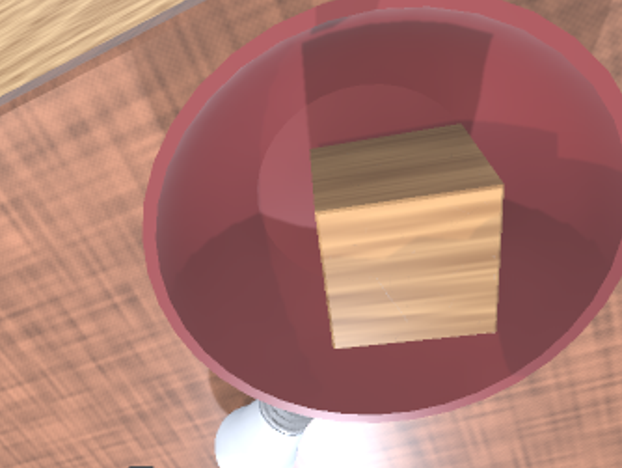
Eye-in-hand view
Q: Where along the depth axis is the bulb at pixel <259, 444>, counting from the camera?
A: 0.180 metres
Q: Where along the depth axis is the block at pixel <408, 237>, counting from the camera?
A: 0.127 metres
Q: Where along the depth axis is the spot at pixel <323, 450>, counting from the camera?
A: 0.215 metres
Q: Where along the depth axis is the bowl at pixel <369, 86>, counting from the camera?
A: 0.151 metres
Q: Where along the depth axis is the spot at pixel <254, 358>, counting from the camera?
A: 0.160 metres
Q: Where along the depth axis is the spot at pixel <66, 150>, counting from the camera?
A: 0.158 metres
